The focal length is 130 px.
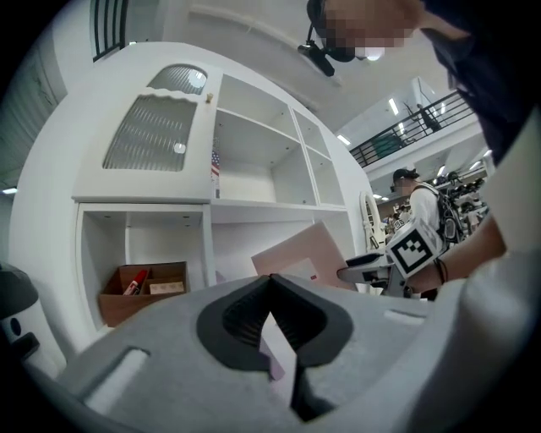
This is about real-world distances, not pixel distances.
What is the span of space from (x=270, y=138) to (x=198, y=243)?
0.503 meters

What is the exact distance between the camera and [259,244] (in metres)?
0.603

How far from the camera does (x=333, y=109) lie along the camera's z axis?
3341mm

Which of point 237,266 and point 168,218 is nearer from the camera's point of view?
point 168,218

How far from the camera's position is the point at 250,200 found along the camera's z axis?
0.604m

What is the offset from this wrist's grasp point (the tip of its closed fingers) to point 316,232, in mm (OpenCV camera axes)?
(99, -9, 173)

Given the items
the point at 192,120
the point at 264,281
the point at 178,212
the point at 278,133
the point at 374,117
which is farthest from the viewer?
the point at 374,117

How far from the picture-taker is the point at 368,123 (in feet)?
10.134

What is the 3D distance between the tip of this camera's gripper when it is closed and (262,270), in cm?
22.4

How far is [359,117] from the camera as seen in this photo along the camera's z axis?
123.58 inches

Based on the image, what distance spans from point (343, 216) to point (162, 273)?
824 millimetres

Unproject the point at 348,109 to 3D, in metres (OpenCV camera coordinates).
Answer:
(2.532, -3.381, 3.044)

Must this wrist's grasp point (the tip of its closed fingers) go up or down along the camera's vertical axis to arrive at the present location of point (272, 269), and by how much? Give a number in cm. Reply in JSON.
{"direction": "down", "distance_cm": 8.8}

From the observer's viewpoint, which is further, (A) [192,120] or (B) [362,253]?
(B) [362,253]

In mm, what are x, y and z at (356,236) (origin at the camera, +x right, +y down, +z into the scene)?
(887, 234, 1162)

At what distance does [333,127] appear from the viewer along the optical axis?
3709 mm

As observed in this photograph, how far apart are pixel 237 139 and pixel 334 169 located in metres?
0.570

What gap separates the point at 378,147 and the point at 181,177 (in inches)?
200.73

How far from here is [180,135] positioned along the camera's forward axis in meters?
0.231

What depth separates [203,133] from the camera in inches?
10.35

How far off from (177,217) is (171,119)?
0.246m

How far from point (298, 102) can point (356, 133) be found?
366.0 centimetres

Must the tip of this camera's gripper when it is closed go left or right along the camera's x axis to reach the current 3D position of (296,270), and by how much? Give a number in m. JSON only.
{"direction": "right", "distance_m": 0.054}

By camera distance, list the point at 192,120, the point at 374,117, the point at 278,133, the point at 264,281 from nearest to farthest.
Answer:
the point at 264,281 < the point at 192,120 < the point at 278,133 < the point at 374,117

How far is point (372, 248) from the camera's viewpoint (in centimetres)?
123.7

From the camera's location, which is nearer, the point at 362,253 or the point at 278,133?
the point at 278,133

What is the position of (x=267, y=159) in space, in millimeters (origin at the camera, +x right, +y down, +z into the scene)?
(-15, -284, 634)
